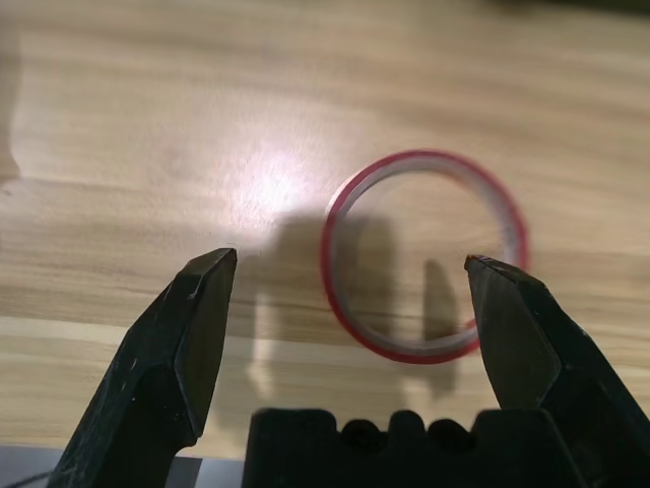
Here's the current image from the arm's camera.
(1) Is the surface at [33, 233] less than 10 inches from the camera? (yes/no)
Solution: Yes.
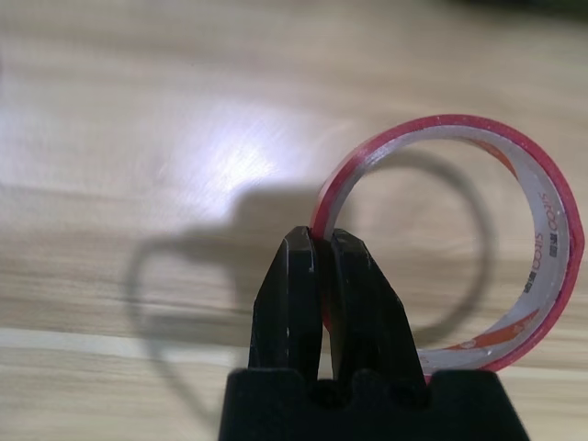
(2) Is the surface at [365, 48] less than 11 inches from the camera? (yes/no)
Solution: Yes.
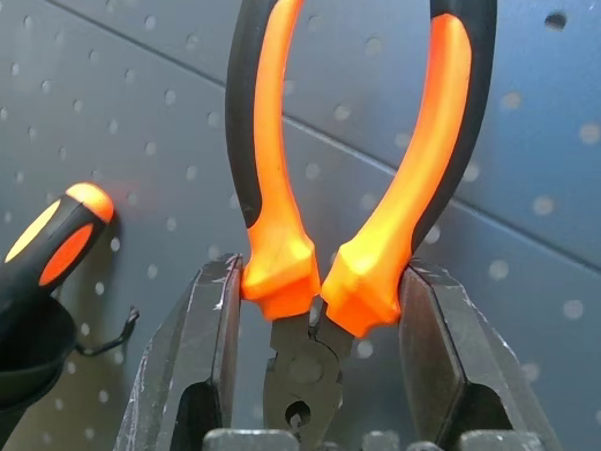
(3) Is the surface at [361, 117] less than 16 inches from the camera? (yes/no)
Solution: Yes.
